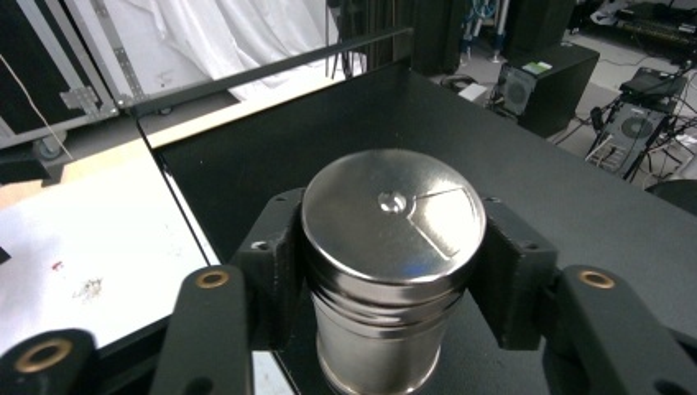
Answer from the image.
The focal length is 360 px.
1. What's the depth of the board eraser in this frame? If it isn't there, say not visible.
not visible
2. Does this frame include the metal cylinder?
Yes.
